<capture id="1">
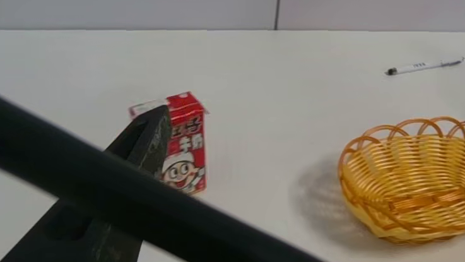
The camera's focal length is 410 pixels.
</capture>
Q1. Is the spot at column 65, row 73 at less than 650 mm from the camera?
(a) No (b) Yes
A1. (b) Yes

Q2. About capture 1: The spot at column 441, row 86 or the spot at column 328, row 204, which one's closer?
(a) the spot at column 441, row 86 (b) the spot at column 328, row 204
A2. (b) the spot at column 328, row 204

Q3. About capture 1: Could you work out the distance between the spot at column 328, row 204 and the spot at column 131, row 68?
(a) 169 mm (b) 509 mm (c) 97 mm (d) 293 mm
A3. (d) 293 mm

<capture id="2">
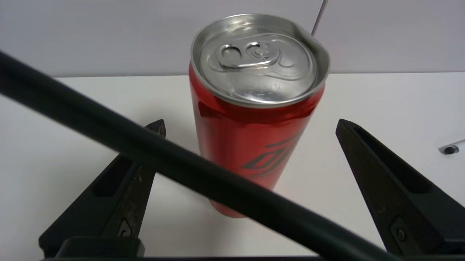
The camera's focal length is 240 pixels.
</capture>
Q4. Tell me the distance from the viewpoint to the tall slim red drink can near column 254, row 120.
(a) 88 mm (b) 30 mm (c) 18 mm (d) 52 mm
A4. (a) 88 mm

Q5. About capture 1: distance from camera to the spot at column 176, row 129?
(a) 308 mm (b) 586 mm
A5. (a) 308 mm

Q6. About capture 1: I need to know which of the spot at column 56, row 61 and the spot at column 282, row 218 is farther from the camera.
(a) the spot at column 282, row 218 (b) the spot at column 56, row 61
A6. (b) the spot at column 56, row 61

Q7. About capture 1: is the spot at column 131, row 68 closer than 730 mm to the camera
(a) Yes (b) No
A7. (a) Yes

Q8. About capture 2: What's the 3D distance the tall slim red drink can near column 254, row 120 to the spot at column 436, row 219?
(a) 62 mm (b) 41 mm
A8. (a) 62 mm

